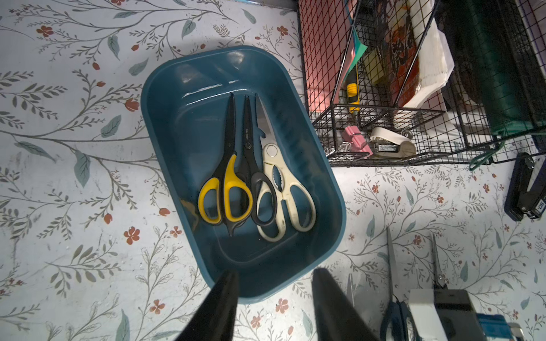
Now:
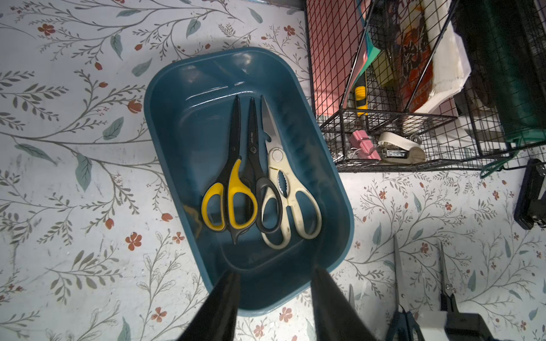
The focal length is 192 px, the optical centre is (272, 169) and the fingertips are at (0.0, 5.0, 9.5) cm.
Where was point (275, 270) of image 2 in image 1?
[270, 262]
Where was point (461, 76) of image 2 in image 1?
[445, 71]
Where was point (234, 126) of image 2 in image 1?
[229, 123]
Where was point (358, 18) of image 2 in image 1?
[346, 16]
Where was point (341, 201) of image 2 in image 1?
[334, 194]
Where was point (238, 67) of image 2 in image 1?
[232, 65]
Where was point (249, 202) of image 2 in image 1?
[245, 196]
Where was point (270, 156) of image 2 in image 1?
[264, 151]
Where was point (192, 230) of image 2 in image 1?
[190, 224]
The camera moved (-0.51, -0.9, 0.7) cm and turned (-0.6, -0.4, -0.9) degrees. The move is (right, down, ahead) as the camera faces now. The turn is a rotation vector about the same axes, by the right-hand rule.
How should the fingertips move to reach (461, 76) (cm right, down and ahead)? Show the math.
Match in image 1: (445, 71)
Lens distortion: small
Without the rotation = (445, 71) rotated by (0.6, 0.4, 0.9) degrees = (450, 71)
Disparity in x = 450 − 461 = -11 px
Pixels from centre = 450 − 272 = 178 px
Depth = (focal length × move right − pixels from centre × move ahead) / disparity = (192 × (-0.51) − 178 × 0.7) / (-11) = (-97.92 − 124.6) / (-11) = -222.52 / (-11) = 20.2 cm
Right of the camera ≈ 20.0 cm
Down from the camera ≈ -9.3 cm
Offset = (right, down, depth) − fingertips = (20.0, -9.3, 20.2) − (0.0, 5.0, 9.5) = (20.0, -14.3, 10.7) cm
Between the fingers? no
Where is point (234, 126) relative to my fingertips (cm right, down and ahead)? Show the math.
Match in image 1: (229, 123)
Lens distortion: small
Without the rotation = (229, 123) rotated by (0.6, 0.4, 0.9) degrees = (231, 120)
Disparity in y = 120 − 126 = -6 px, too small to triangulate
Depth ≈ 25.5 cm
Right of the camera ≈ -5.1 cm
Down from the camera ≈ -5.4 cm
Offset = (right, down, depth) − fingertips = (-5.1, -5.4, 25.5) − (0.0, 5.0, 9.5) = (-5.1, -10.4, 16.0) cm
Between the fingers? no
